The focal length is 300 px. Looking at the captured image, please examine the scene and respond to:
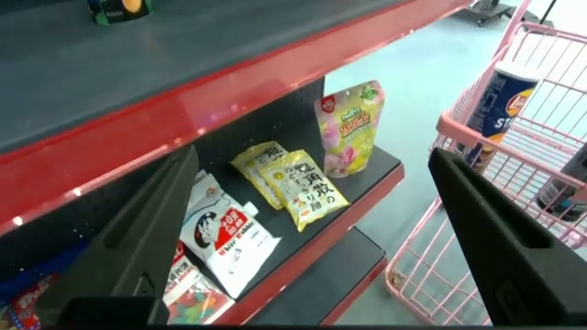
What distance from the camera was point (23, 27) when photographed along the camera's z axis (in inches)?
13.06

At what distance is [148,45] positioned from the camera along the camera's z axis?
0.281 metres

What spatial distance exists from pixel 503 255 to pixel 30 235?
66.8 centimetres

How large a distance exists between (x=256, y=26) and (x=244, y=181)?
1.465 ft

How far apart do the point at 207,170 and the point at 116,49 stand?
456mm

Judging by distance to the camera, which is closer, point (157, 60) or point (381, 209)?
point (157, 60)

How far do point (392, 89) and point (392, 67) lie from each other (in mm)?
328

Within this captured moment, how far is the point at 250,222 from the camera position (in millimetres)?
591

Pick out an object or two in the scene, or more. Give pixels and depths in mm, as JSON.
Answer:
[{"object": "blue can", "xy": [502, 96], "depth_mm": 481}]

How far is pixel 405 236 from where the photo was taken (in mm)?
1173

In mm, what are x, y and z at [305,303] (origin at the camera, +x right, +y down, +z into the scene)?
(39, 394, 890)

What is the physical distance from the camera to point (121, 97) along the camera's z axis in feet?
0.697

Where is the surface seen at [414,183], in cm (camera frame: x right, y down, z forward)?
(55.5, 5.4, 136.1)

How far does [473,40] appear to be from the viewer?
253.0cm

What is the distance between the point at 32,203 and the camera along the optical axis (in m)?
0.191

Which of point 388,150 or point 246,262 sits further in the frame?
point 388,150

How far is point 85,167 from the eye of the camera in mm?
204

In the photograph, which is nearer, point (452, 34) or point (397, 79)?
point (397, 79)
